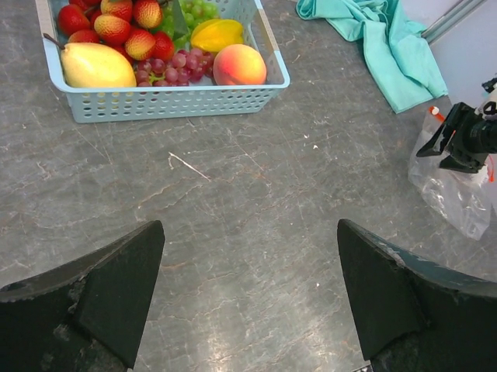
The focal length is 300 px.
How close are the fingertips to the peach @ (238, 63), distance-wise?
A: 70.0cm B: 33.0cm
B: 33.0cm
Is the yellow fruit @ (92, 65) inside 60cm of the manipulator's finger tips?
A: No B: Yes
B: Yes
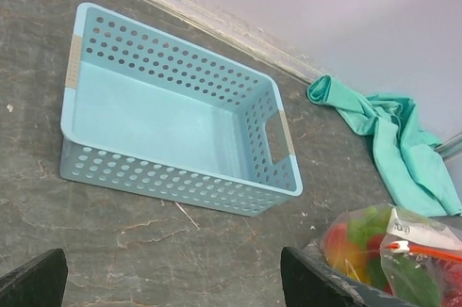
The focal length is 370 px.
How close are the fingertips to the light blue basket @ (164, 120), distance-wise?
A: 39.8cm B: 22.4cm
A: 39.8cm
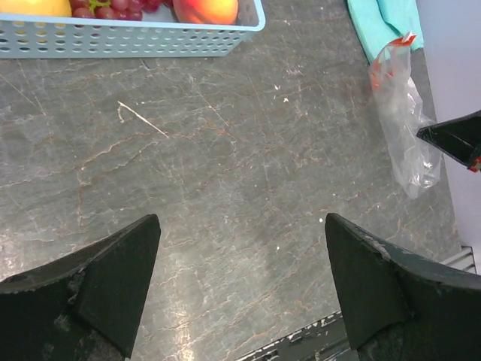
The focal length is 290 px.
How close are the fingertips to the peach @ (198, 11), distance-wise?
A: 28.4cm B: 19.4cm C: 41.6cm
A: 28.4cm
